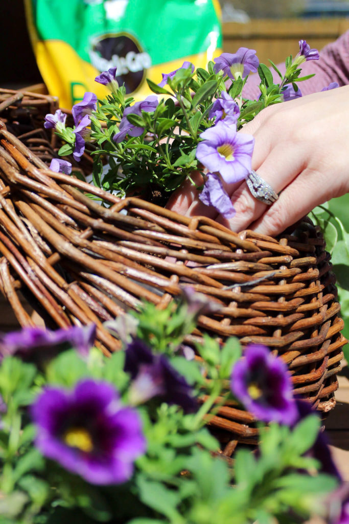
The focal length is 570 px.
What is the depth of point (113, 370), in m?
0.212
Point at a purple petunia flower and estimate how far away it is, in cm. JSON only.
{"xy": [89, 431], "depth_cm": 20.0}
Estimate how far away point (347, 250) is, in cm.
39.5
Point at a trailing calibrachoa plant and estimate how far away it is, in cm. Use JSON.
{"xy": [176, 126], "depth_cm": 35.7}
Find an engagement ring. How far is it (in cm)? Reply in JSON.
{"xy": [261, 189], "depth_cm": 32.4}
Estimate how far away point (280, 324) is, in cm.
29.5
